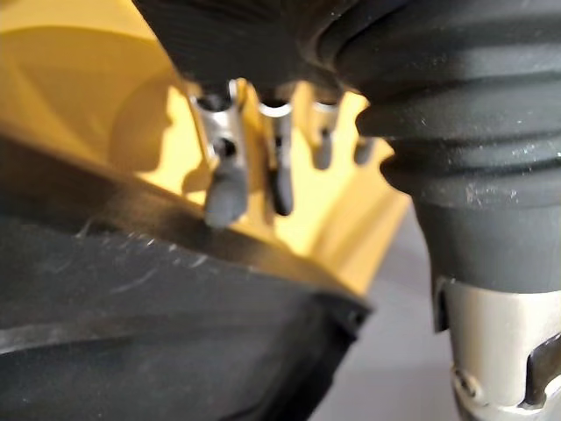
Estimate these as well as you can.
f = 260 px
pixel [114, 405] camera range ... 0.109 m
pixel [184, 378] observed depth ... 0.129 m
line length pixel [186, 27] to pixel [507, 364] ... 0.110 m
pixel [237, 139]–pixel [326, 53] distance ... 0.050 m
